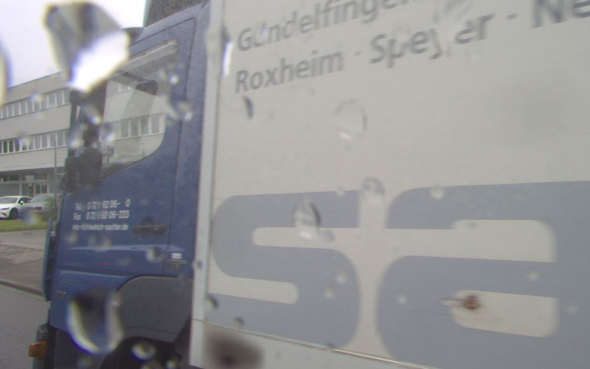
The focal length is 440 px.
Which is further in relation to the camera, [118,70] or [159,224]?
[118,70]

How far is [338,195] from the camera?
1358 millimetres

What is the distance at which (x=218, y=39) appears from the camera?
5.35ft

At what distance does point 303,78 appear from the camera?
4.57 feet

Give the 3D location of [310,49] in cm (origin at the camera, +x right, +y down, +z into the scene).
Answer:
(5, -39, 135)

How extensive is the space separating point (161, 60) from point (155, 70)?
0.59 ft

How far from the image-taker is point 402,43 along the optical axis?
1269 mm

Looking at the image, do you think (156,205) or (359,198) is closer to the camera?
(359,198)

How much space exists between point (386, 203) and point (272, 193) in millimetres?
421

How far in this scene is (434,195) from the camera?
1.15 m

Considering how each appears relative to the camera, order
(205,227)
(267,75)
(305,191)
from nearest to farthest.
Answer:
(267,75) < (305,191) < (205,227)

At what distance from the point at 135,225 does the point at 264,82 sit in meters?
1.22

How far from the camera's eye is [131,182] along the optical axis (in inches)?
91.8

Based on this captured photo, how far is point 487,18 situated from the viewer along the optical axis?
112cm

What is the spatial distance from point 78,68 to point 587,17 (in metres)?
2.43

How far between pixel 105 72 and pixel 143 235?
0.89 m

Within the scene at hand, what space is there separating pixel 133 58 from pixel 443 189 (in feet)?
6.71

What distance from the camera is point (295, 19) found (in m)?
1.27

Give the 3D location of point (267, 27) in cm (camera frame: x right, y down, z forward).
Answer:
(-8, -45, 133)

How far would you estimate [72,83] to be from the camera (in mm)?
2437

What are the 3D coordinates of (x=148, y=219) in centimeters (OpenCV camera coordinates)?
(-69, 16, 218)

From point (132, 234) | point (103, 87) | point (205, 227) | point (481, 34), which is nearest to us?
point (481, 34)

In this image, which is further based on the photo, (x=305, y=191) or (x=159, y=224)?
(x=159, y=224)
